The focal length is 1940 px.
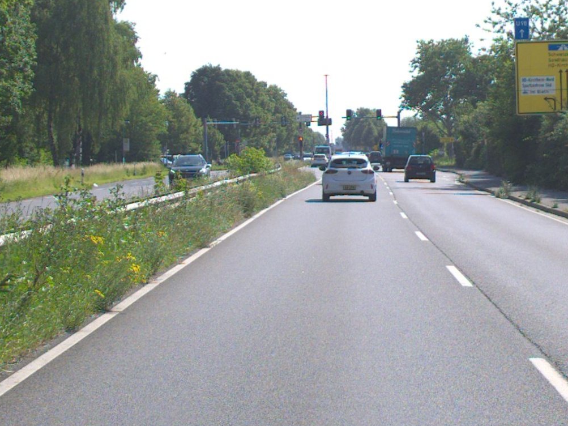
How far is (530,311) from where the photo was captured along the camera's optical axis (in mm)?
19413

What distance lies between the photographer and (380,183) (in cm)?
5937

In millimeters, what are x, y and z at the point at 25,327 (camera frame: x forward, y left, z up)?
(14694, 1938, -854)

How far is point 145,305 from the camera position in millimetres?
19575

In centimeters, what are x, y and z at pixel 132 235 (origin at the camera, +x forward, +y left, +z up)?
(2254, 175, -26)

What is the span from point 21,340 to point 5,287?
16.0 inches

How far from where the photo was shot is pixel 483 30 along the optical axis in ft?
259

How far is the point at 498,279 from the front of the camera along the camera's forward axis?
79.5 ft

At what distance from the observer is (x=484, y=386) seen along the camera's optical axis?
43.2ft

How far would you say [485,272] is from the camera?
83.6 ft

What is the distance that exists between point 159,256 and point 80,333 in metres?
6.75

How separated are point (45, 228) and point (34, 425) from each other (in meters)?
9.55

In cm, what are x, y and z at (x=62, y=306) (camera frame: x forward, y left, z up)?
(1623, 184, -77)

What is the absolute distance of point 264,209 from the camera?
45.8m

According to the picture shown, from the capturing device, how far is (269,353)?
15.3m

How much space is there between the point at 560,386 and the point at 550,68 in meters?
66.5
